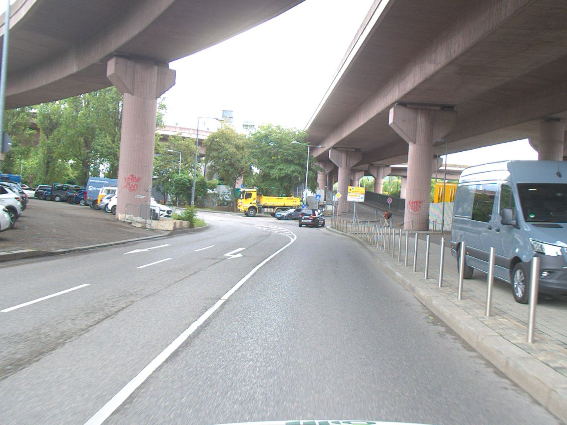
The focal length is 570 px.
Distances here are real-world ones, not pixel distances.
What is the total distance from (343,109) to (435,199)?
1679 cm

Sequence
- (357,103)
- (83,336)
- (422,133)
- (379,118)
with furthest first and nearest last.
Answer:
(357,103)
(379,118)
(422,133)
(83,336)

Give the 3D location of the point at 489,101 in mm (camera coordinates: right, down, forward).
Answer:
(20911, -10738, 57363)

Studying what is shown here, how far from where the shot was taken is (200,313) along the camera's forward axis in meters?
8.36

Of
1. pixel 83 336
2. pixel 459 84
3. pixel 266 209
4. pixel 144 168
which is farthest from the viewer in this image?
pixel 266 209

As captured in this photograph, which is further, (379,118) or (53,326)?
(379,118)

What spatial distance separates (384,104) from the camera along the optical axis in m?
50.8

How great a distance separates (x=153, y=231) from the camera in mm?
29330

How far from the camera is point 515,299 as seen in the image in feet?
33.0

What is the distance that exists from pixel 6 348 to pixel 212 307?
3.23 metres

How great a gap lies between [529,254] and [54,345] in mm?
7639

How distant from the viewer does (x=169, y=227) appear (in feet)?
98.9

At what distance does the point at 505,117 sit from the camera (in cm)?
5688

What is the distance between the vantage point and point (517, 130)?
5834cm

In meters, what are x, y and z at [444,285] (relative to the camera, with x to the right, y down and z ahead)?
(3.01, 1.31, 10.59)

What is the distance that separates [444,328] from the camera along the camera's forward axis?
297 inches

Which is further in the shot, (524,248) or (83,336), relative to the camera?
(524,248)

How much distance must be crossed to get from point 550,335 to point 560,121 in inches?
1946

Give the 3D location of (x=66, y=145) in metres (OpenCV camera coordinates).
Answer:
(-27.96, -8.32, 74.62)

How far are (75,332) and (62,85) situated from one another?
41.5 m

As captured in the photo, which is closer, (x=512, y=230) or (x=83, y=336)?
(x=83, y=336)

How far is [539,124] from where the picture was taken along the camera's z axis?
5366 cm

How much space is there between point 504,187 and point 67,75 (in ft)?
124
